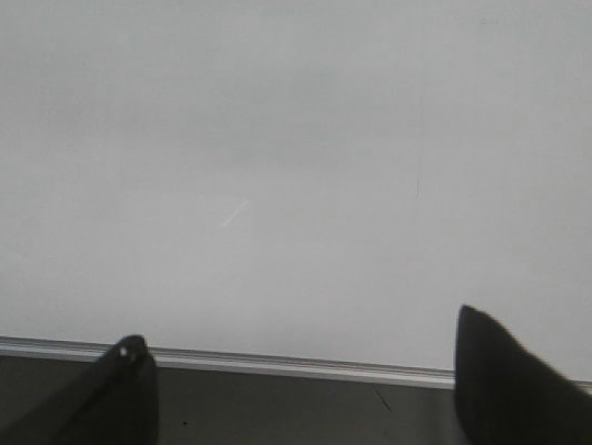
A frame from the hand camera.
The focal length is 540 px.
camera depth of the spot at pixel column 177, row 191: 13 in
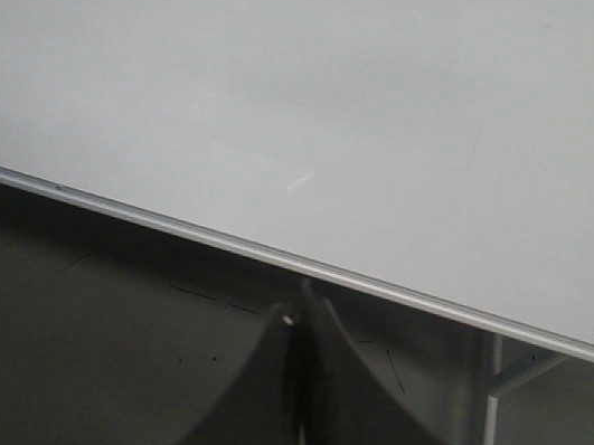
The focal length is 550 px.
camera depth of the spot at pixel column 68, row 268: 48 in
